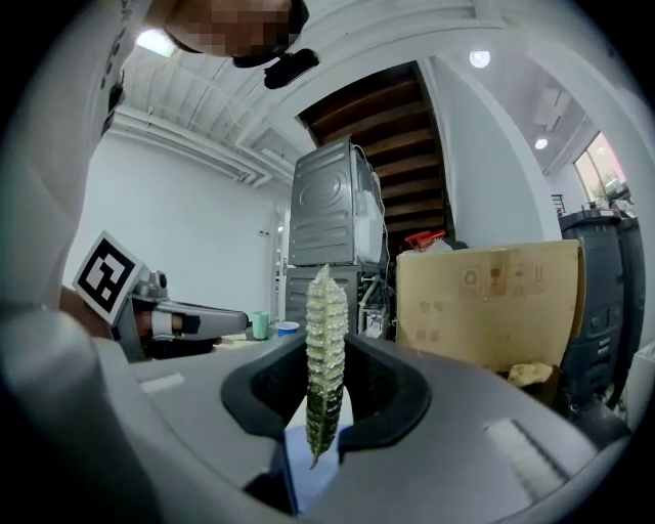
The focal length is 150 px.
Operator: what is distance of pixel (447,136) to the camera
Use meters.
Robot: 1.031
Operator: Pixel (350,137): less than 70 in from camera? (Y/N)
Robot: Y
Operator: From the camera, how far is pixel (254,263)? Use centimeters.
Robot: 225.3
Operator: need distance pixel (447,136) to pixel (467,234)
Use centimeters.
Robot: 97.5
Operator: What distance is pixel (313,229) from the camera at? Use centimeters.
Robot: 87.8
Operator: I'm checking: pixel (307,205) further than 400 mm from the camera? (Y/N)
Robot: Y
